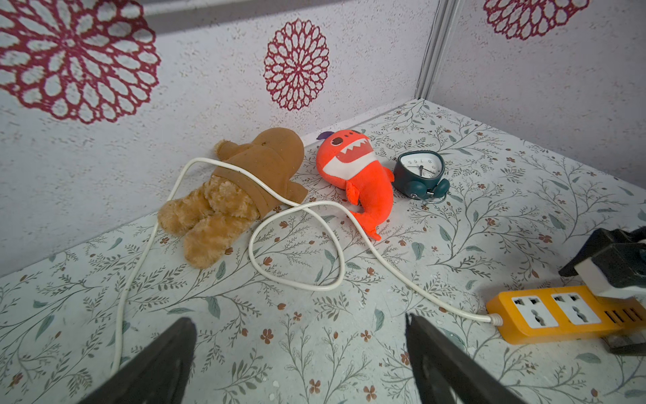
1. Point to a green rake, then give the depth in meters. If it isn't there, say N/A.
N/A
2. Moving forward 0.15 m along where it's aimed, does the hand stay short of the brown plush toy at column 245, row 189? If it isn't there, say N/A.
yes
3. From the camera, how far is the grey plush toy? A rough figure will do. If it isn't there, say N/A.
N/A
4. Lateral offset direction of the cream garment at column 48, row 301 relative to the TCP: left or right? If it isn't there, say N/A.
N/A
